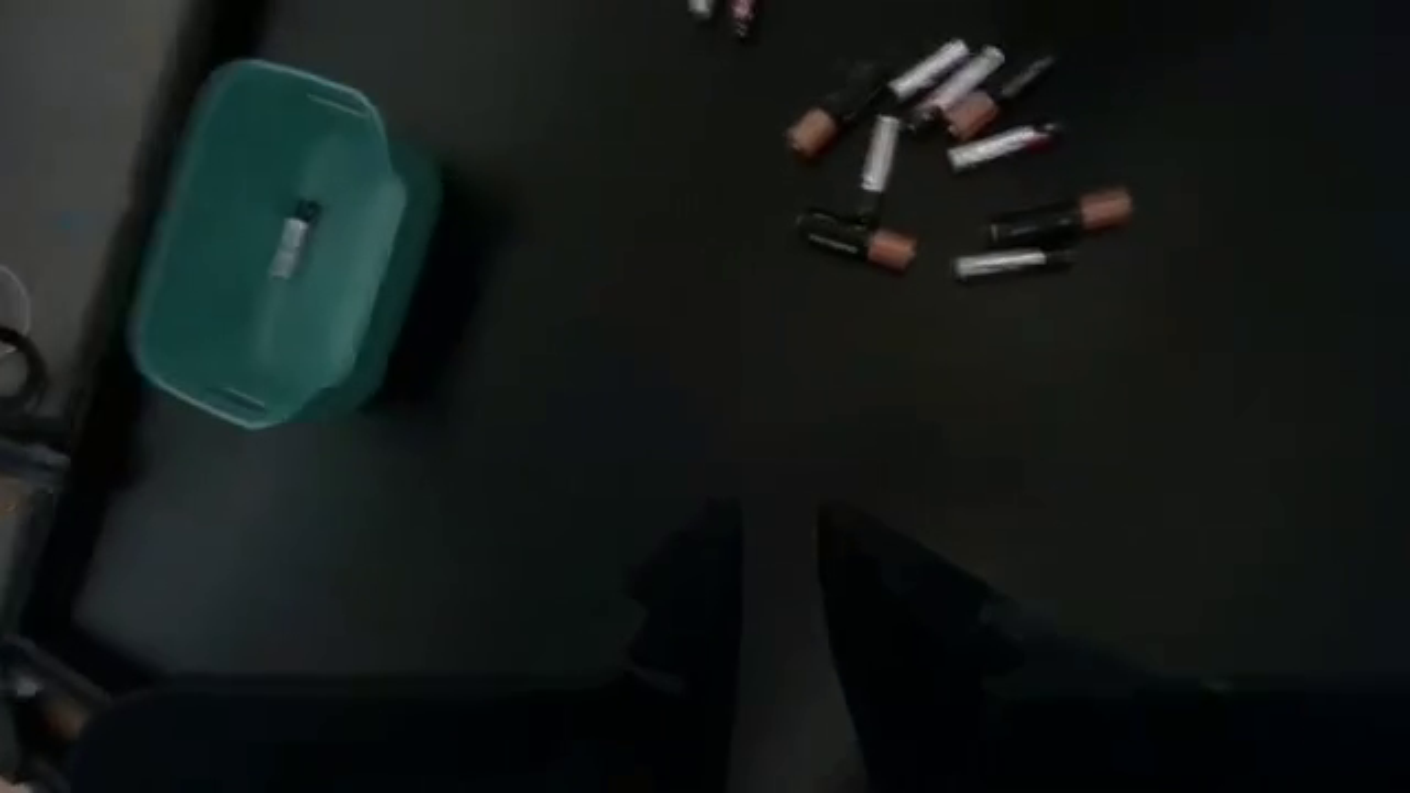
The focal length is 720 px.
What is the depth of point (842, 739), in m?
0.299
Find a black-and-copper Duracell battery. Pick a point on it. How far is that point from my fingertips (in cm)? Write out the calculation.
Where the fingertips would meet: pixel (775, 527), depth ~ 11.0 cm
Black-and-copper Duracell battery: pixel (853, 98), depth ~ 29.5 cm
Forward = object depth - fingertip depth = 29.5 - 11.0 = 18.5 cm
Right of the fingertips ~ 5.0 cm
Down from the fingertips ~ -14.5 cm
Straight-line distance = sqrt(forward**2 + right**2 + down**2) = sqrt(18.5**2 + 5.0**2 + (-14.5)**2) = 24.0 cm
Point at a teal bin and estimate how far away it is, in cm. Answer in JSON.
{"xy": [287, 254], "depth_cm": 37.0}
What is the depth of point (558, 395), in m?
0.338
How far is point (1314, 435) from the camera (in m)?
0.259
